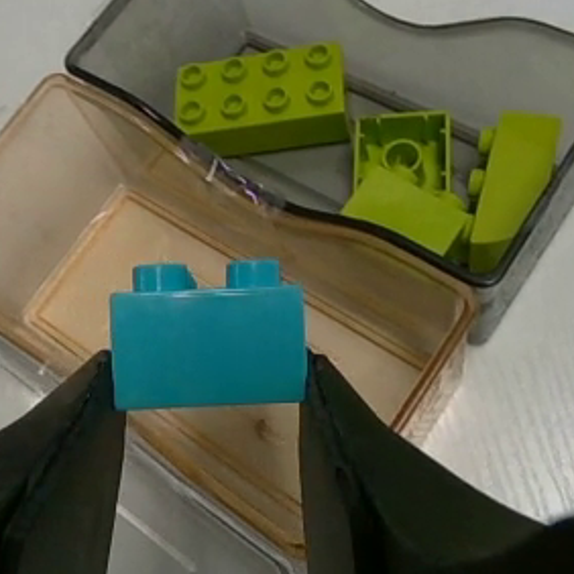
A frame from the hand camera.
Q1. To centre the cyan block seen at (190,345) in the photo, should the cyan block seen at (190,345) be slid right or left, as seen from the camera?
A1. Right.

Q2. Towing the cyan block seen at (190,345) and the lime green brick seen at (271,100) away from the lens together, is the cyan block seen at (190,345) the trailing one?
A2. Yes.

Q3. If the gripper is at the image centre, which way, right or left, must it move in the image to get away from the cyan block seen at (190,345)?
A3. Right.

